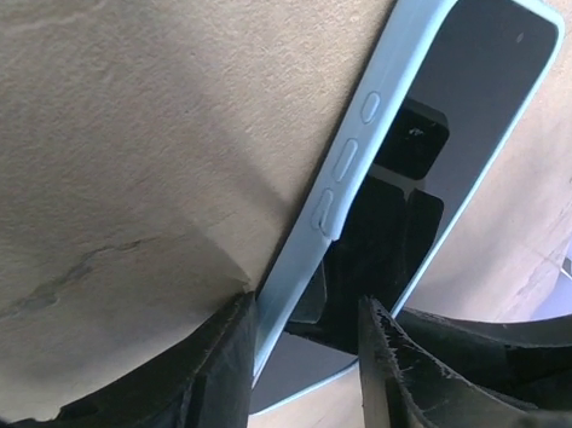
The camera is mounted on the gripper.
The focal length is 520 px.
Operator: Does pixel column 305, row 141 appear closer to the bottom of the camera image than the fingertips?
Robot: no
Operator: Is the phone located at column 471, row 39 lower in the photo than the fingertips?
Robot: no
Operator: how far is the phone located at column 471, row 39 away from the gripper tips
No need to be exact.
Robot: 0.08 m
